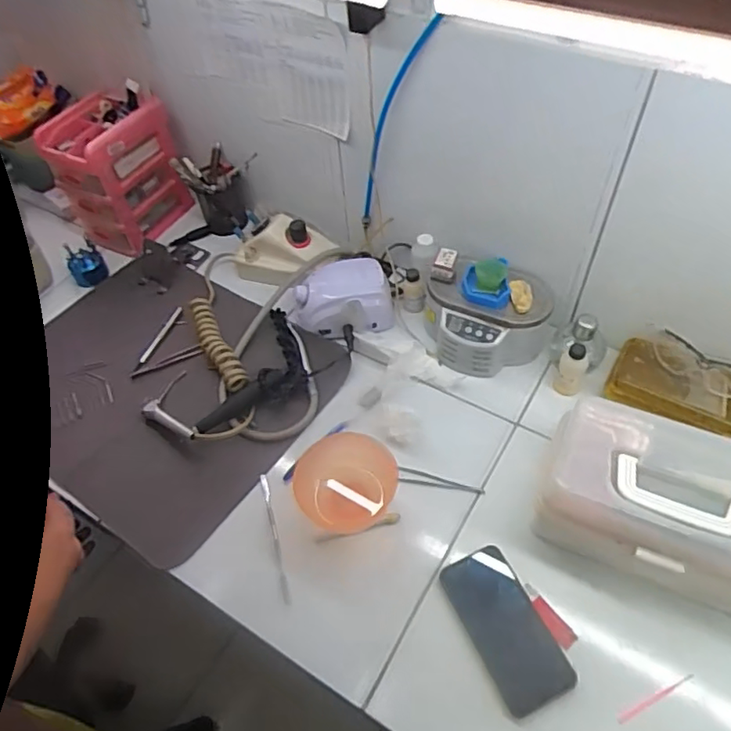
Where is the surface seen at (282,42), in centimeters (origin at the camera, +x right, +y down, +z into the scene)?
(-11.1, -43.4, 78.6)

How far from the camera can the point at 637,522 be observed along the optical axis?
602 millimetres

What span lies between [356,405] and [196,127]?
22.12 inches

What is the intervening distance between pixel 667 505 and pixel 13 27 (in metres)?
1.289

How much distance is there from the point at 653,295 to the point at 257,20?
65.2 cm

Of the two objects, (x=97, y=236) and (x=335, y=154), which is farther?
(x=97, y=236)

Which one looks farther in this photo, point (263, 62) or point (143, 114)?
point (143, 114)

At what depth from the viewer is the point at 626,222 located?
0.754m

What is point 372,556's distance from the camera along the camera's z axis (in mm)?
709

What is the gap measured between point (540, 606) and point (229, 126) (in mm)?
837

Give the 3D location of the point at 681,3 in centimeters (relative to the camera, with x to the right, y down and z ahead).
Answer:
(15.8, -18.2, 29.3)

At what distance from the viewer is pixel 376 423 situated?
0.795m

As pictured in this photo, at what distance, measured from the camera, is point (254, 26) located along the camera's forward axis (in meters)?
0.791

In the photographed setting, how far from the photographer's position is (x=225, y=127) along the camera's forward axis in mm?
961

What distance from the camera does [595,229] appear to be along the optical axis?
2.564ft

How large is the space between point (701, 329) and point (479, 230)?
0.331 m

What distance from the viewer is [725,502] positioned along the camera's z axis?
23.75 inches

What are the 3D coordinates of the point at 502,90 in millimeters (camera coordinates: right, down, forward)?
(159, -318, 677)

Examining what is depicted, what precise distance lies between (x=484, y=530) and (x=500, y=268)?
356mm

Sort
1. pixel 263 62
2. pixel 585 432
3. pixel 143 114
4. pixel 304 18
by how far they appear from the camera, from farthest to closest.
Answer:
pixel 143 114, pixel 263 62, pixel 304 18, pixel 585 432

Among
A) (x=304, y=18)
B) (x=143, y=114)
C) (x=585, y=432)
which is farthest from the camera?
(x=143, y=114)

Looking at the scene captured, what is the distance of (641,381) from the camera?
0.773 m

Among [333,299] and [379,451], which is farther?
[333,299]
